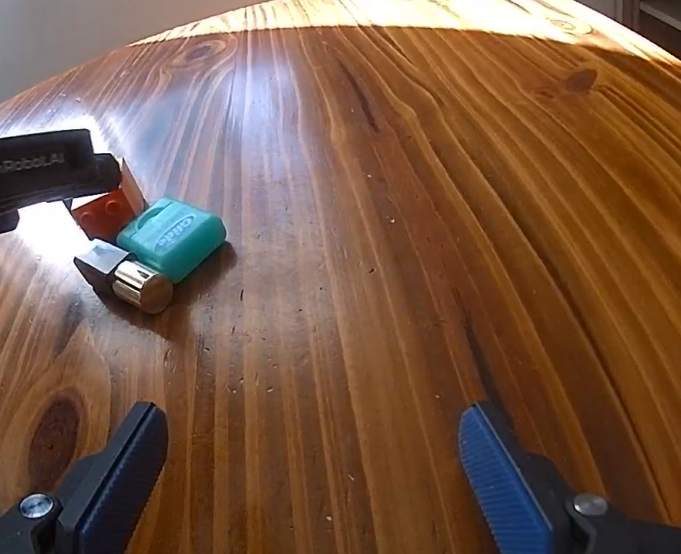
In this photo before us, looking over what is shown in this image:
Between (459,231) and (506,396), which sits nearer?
(506,396)

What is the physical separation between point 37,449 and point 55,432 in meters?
0.01

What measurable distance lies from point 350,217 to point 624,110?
200 millimetres

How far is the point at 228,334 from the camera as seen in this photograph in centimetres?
18.5

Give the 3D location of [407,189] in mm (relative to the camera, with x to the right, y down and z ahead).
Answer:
(33, -42, 230)

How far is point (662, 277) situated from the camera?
16.5 cm

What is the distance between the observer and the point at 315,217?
22.6cm

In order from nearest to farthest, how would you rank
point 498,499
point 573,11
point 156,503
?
point 498,499 < point 156,503 < point 573,11

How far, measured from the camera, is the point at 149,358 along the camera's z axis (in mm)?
183

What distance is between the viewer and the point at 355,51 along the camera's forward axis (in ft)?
1.25

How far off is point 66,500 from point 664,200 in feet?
0.84

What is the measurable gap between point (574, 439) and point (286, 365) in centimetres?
10.3

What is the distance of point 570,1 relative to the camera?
17.27 inches

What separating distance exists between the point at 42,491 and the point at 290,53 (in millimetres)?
398

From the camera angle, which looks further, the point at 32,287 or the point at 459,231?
the point at 32,287

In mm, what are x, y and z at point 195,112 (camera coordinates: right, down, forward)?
(-113, -130, 349)

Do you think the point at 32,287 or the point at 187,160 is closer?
the point at 32,287

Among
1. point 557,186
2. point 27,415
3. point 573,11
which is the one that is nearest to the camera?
point 27,415

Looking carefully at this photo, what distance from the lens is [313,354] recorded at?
0.17m

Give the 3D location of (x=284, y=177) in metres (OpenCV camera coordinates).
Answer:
(-0.030, -0.054, 0.256)

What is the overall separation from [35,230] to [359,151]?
0.22 m

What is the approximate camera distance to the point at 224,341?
18.3cm

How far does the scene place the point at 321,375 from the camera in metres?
0.17
